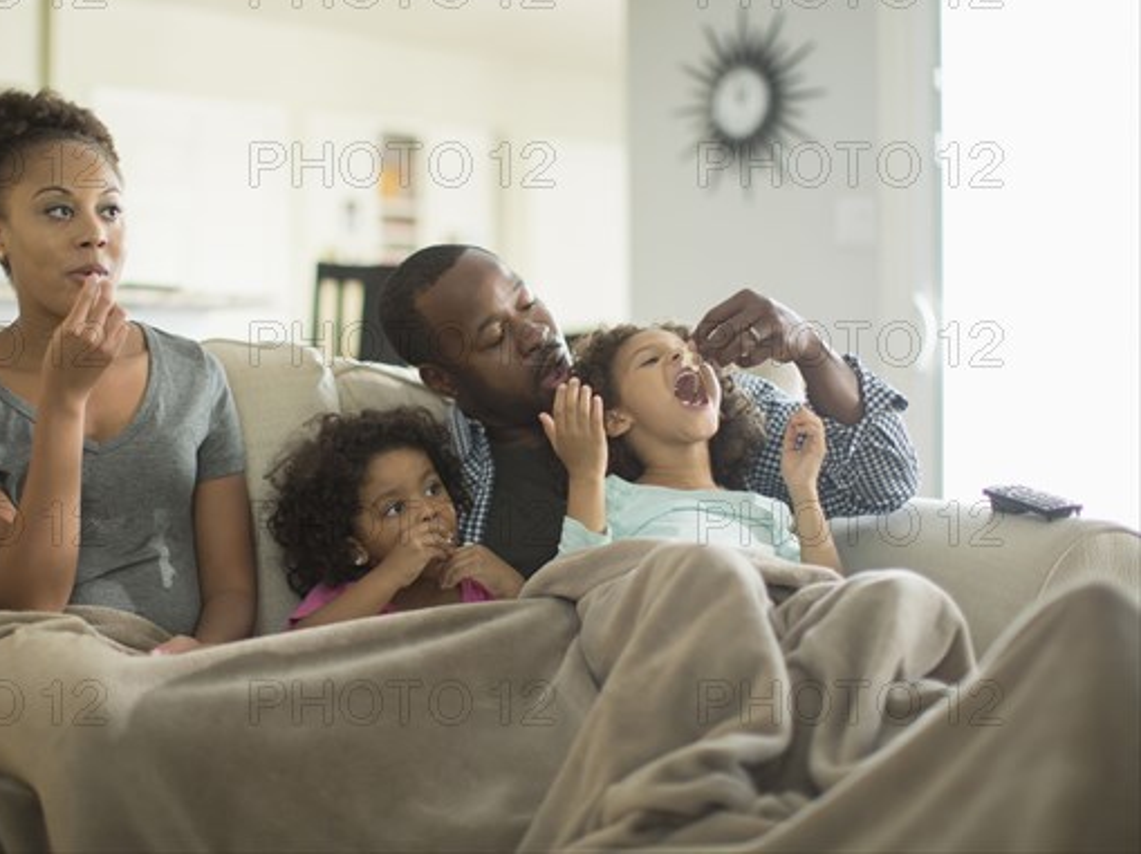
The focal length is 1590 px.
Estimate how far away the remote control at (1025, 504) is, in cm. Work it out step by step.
Edges: (982, 493), (1082, 507)
Physical size across the line of sight ≈ 12.7 cm
Apparent size = √((1082 - 982)² + (507 - 493)²) = 101 px
Depth = focal length · physical size / apparent size = 1590 · 12.7 / 101 = 199.9 cm
